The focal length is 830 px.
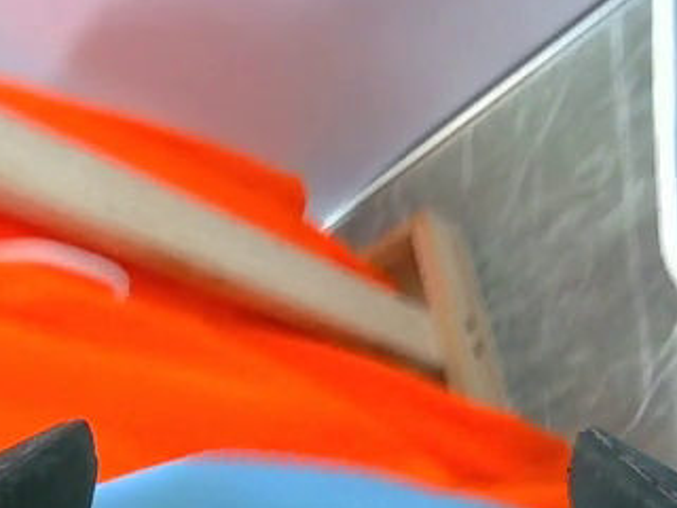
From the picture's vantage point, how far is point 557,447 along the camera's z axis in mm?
566

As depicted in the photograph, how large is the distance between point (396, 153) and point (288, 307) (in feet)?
1.074

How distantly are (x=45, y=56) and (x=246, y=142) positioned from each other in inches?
7.41

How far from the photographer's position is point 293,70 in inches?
28.11

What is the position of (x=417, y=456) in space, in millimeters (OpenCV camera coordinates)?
(49, 124, 500)

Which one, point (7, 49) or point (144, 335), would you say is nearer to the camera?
point (144, 335)

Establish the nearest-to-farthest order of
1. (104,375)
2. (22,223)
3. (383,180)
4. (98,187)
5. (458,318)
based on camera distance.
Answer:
1. (104,375)
2. (22,223)
3. (98,187)
4. (458,318)
5. (383,180)

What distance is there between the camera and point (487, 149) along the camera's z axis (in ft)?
2.394

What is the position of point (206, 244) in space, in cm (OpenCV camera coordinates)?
(-7.7, -0.5, 48.8)

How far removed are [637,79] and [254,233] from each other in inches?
12.78

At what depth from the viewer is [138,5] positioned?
0.641 meters

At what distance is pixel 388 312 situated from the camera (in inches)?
23.37

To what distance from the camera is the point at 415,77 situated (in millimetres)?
734

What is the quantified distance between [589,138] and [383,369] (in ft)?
0.832

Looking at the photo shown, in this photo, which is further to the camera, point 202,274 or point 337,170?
point 337,170

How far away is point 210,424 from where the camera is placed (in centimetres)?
37.8

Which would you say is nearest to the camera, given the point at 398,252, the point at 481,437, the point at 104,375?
the point at 104,375

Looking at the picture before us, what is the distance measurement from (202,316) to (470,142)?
1.160 feet

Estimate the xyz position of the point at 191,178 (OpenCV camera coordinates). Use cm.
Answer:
(-11.2, -5.6, 64.8)

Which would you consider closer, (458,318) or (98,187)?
(98,187)

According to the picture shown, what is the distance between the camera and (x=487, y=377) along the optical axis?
0.612 m

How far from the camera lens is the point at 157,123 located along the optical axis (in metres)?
0.738

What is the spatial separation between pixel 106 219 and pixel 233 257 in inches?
3.44
